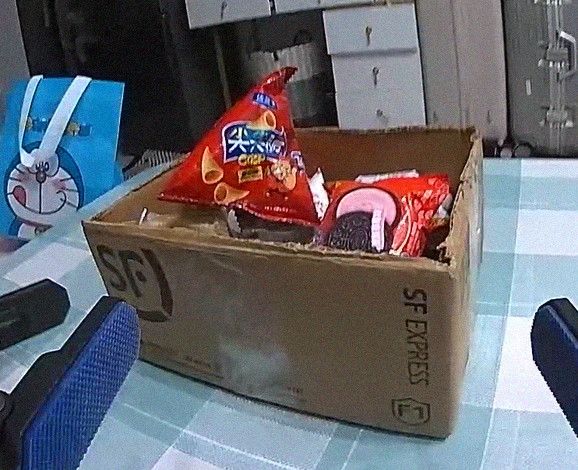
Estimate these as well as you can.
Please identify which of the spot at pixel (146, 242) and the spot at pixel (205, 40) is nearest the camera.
The spot at pixel (146, 242)

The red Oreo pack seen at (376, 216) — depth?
22.5 centimeters

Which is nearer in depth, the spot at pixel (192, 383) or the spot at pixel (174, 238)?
The spot at pixel (174, 238)

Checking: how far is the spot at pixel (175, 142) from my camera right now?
227.8 centimeters

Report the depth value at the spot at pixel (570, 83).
140.1 centimeters

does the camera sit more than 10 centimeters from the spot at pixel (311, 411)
Yes

